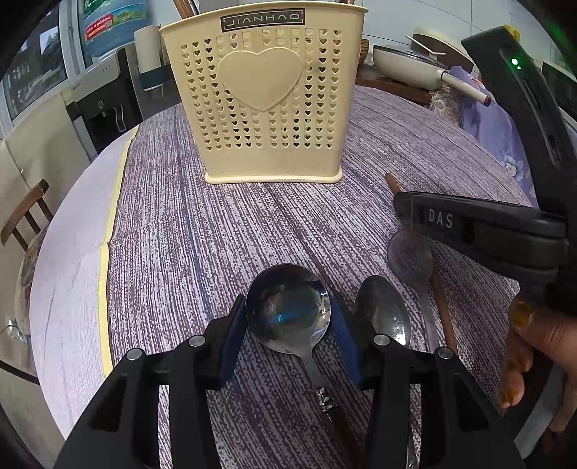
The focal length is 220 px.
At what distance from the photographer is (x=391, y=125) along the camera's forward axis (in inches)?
11.27

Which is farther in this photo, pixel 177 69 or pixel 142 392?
pixel 177 69

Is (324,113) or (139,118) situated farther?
(139,118)

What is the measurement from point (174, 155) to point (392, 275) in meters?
0.277

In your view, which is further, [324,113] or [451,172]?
[451,172]

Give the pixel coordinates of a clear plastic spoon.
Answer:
(411, 256)

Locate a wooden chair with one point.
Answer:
[25,213]

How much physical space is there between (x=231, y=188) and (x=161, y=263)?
0.091m

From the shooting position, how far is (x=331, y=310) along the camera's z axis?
0.107m

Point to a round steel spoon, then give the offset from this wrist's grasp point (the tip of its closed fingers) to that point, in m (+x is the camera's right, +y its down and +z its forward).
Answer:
(289,310), offset (0.000, -0.002, -0.026)

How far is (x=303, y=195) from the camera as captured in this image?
184mm

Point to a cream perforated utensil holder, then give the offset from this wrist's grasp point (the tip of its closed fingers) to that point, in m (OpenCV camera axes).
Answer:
[265,97], offset (-0.016, -0.137, 0.001)

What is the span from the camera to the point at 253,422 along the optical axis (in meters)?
0.086

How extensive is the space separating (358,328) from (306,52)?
0.524ft

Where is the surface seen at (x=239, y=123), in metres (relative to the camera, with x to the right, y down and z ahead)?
(-0.038, -0.093, 0.152)

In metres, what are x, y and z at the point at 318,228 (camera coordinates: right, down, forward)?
(0.021, -0.010, 0.162)

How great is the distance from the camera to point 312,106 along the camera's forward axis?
13.8 cm

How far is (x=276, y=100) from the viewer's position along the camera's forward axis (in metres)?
0.134

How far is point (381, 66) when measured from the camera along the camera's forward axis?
1.730 feet

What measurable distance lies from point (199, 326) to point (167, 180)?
0.553ft

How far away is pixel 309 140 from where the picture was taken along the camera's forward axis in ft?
0.534
